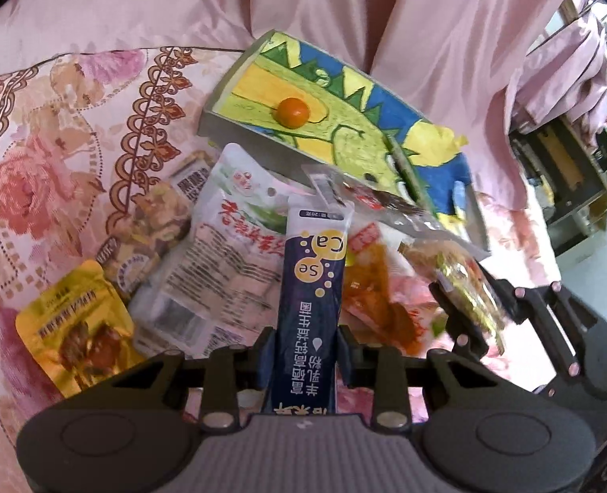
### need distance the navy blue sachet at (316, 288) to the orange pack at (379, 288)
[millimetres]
around 81 millimetres

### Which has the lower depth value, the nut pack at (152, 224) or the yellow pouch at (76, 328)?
the yellow pouch

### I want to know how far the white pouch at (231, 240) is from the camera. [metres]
around 0.182 metres

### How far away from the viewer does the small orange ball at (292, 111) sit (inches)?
around 10.9 inches

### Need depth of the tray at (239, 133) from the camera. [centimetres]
around 22.2 centimetres

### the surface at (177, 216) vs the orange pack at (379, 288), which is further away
the orange pack at (379, 288)

